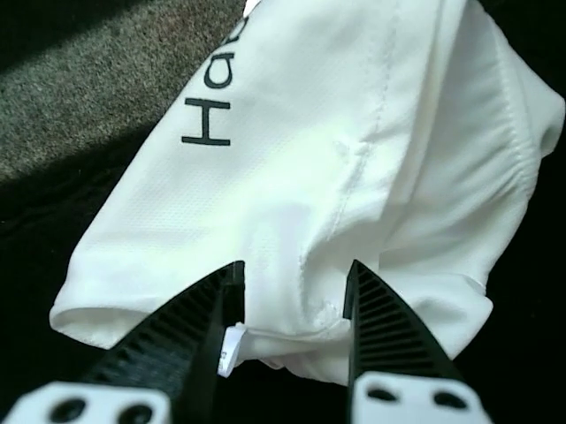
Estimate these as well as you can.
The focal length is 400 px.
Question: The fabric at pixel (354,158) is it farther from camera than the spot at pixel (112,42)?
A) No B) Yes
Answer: A

